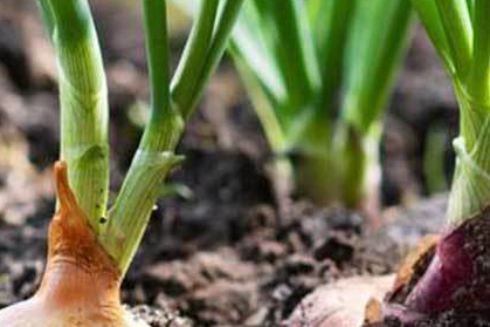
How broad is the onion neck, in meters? Close to 0.015 m.
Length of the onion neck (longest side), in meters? I make the onion neck about 0.036 m.
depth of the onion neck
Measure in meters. Depth: 0.443 m.
